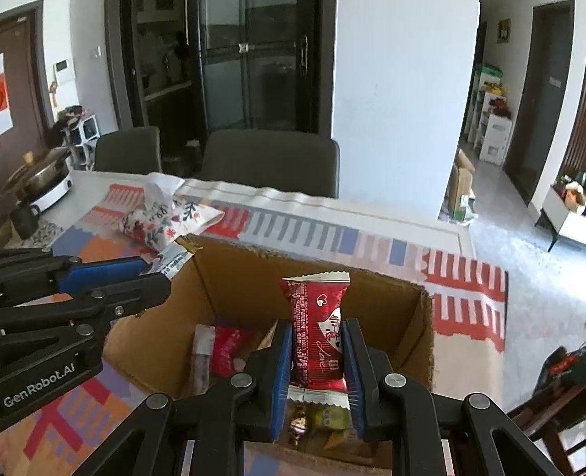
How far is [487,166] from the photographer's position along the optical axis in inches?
102.10

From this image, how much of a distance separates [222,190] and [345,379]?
596 mm

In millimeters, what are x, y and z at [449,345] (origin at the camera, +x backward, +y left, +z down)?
(-308, -203, 140)

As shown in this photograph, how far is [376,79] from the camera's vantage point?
1029 millimetres

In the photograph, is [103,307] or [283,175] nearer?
[103,307]

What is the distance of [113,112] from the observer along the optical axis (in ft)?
5.232

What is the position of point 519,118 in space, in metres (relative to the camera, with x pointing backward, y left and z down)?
(-2.128, -2.414, -1.360)

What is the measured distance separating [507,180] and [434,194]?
78.40 inches

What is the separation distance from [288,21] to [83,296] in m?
1.436

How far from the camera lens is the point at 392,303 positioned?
222 millimetres

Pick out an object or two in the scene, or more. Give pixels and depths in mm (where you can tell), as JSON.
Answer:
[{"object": "dark mug", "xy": [24, 219]}, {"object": "box", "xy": [423, 325], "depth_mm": 185}, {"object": "pot", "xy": [43, 178]}, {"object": "red snack packet", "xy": [317, 329], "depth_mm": 105}]

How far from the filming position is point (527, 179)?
2.015m

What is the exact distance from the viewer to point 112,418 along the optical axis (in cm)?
23.9

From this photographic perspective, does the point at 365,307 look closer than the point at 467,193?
Yes

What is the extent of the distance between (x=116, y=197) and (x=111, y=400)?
1.832 feet

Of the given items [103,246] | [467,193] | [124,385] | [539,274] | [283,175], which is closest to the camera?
[124,385]

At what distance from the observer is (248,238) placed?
1.632 ft

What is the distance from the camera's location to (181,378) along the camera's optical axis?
26.9 centimetres
